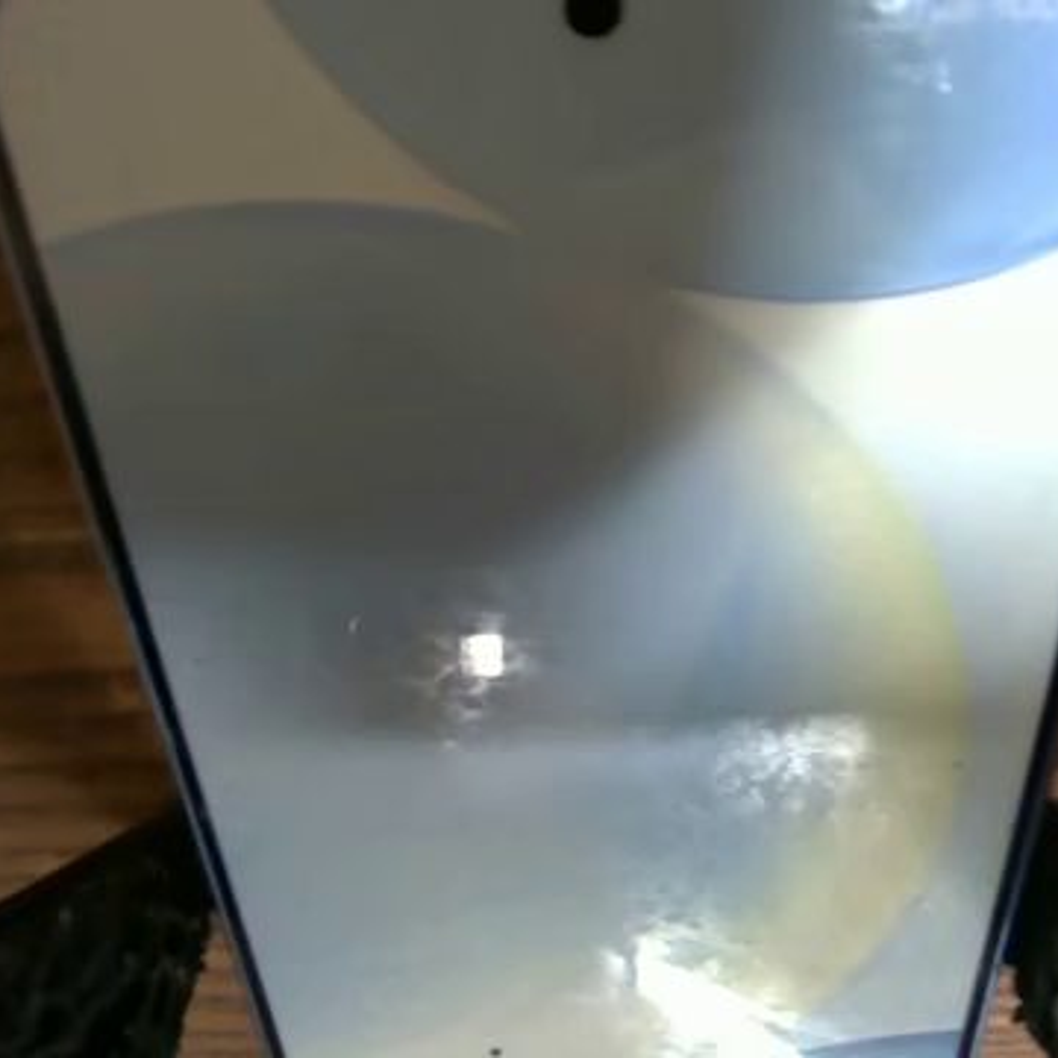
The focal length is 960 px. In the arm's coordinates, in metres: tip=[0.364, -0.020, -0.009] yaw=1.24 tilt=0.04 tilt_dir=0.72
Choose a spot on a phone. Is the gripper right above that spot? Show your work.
Phone: at (601, 318)
Going straight down, the gripper lands at: (616, 868)
Error right in the picture: about -0.001 m
Error up in the picture: about 0.058 m
Picture right, in the arm's axes = (cos(yaw), sin(yaw)) = (cos(1.24), sin(1.24)) = (0.325, 0.946)
Picture up, in the arm's axes = (-sin(yaw), cos(yaw)) = (-0.946, 0.325)
Move = error right * picture right + error up * picture up = -0.001 * (0.325, 0.946) + 0.058 * (-0.946, 0.325) = (-0.055, 0.018) m
New position = tip + move = (0.364, -0.020) + (-0.055, 0.018) = (0.309, -0.002) m
Distance to move = sqrt((-0.055)^2 + 0.018^2) = 0.058 m
Lined up (within 0.02 m)? 0.058 >= 0.02, so no
